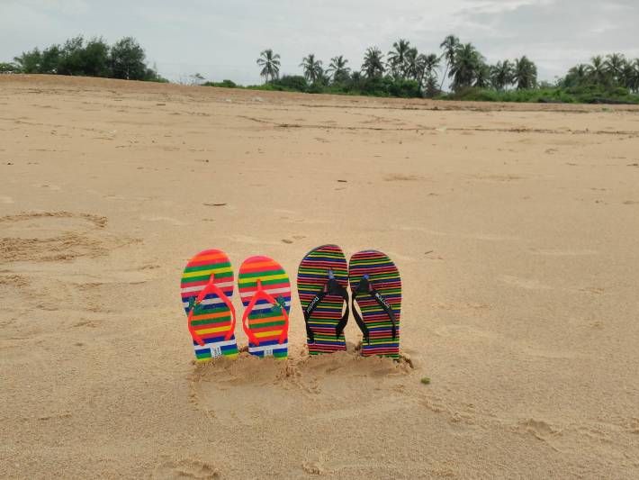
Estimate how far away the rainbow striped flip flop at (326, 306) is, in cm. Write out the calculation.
Edges: (322, 244), (324, 353)
Physical size ~ 36.3 cm
Apparent size = sqrt((324 - 322)**2 + (353 - 244)**2) = 109 px
Focal length ~ 560 px
Distance from the camera = focal length * physical size / apparent size = 560 * 36.3 / 109 = 186.5 cm
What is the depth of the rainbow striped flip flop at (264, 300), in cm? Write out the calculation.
Edges: (262, 255), (262, 356)
Physical size ~ 33.0 cm
Apparent size = 356 - 255 = 101 px
Distance from the camera = focal length * physical size / apparent size = 560 * 33.0 / 101 = 183.0 cm
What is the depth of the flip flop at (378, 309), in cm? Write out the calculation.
Edges: (375, 250), (375, 355)
Physical size ~ 35.1 cm
Apparent size = 355 - 250 = 105 px
Distance from the camera = focal length * physical size / apparent size = 560 * 35.1 / 105 = 187.2 cm
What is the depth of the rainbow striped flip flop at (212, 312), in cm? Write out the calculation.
Edges: (205, 249), (211, 359)
Physical size ~ 35.3 cm
Apparent size = sqrt((211 - 205)**2 + (359 - 249)**2) = 110 px
Distance from the camera = focal length * physical size / apparent size = 560 * 35.3 / 110 = 179.7 cm
